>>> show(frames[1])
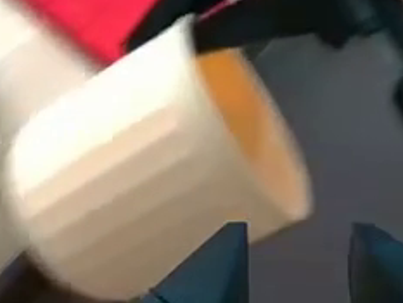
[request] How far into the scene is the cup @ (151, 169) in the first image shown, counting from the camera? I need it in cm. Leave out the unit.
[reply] 18.2
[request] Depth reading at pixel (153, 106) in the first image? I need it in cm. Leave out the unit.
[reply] 18.2
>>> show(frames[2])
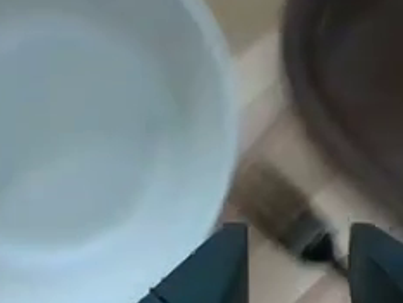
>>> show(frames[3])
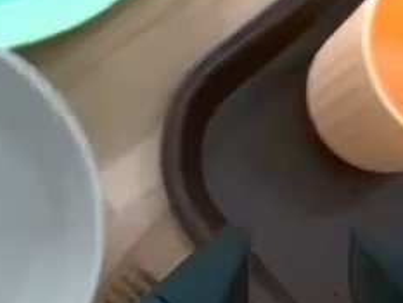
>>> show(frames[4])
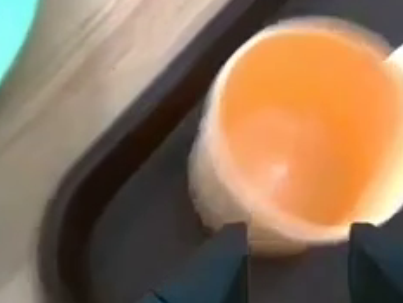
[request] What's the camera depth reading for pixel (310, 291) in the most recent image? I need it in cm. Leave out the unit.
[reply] 28.1
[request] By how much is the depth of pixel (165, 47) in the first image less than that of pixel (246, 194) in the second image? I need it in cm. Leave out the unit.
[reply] 8.4
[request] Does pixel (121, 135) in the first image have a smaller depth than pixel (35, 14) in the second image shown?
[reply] yes
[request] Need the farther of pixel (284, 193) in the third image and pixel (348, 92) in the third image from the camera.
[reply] pixel (284, 193) in the third image
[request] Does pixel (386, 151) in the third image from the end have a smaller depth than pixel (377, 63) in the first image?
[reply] yes
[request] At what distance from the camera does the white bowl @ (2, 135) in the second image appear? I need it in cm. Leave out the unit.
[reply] 27.7
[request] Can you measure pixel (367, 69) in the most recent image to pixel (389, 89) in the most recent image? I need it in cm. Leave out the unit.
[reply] 1.2
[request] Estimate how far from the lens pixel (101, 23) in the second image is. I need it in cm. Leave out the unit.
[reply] 27.5
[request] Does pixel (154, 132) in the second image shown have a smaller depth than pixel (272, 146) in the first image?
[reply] no
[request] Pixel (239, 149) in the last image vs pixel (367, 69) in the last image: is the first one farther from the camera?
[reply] yes
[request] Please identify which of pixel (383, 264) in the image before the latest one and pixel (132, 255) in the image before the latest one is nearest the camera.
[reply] pixel (383, 264) in the image before the latest one
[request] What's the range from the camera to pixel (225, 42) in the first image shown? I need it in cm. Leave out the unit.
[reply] 20.0
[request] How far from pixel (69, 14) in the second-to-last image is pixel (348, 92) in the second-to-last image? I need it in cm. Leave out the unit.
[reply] 13.6
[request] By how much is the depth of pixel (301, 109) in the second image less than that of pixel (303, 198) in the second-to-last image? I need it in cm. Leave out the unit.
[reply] 4.1
